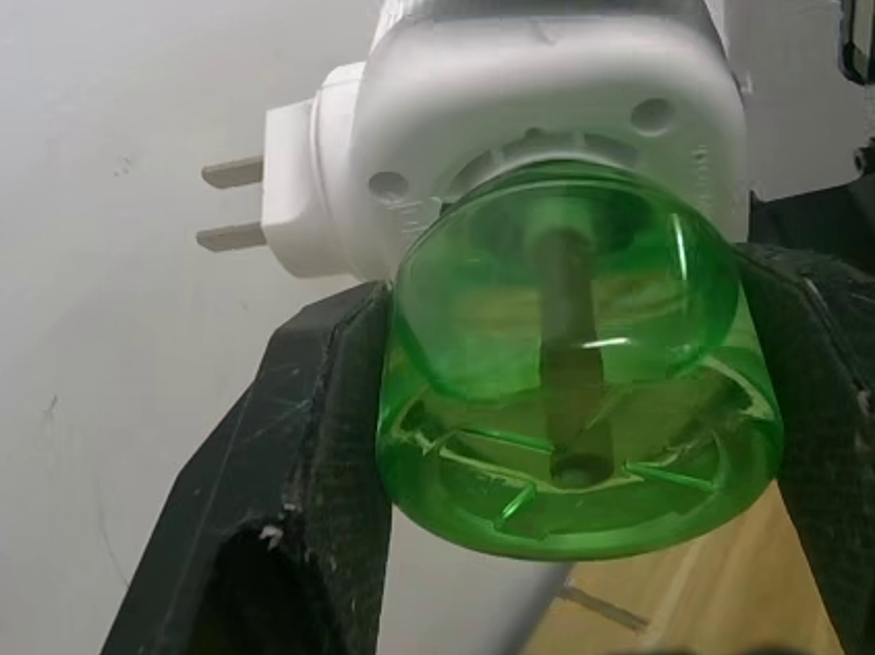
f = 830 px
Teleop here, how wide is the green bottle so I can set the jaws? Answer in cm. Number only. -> 4.0
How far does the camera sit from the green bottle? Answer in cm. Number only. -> 8.6
